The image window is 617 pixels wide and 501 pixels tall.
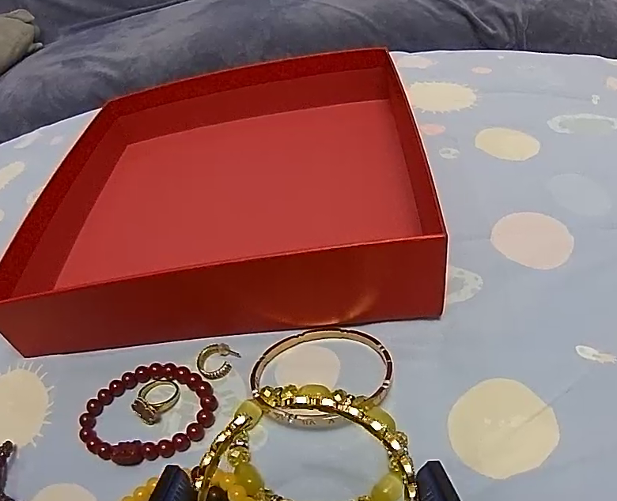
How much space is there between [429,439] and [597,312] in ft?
0.36

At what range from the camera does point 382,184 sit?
12.04 inches

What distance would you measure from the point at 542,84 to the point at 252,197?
0.29m

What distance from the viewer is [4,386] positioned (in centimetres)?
23.9

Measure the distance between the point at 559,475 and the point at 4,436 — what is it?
0.883ft

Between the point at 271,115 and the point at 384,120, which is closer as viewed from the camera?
the point at 384,120

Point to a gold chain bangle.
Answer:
[384,433]

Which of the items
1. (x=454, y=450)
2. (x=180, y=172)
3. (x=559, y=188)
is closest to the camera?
(x=454, y=450)

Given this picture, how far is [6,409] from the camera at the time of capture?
22.6cm

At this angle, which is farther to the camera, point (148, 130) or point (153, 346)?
point (148, 130)

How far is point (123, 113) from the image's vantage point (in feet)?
1.32

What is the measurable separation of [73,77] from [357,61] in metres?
0.79

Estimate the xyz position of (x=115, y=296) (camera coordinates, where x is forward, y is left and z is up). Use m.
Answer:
(0.214, 0.089, -0.019)

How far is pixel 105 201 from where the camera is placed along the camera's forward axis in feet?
1.17

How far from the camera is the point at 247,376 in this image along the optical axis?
0.22m

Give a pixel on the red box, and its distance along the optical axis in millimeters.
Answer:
(222, 204), 320 millimeters

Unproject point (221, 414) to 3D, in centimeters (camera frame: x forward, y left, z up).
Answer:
(20.5, 3.9, -7.1)

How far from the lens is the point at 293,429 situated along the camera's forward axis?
19.3 cm

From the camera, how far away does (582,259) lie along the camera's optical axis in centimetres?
23.5
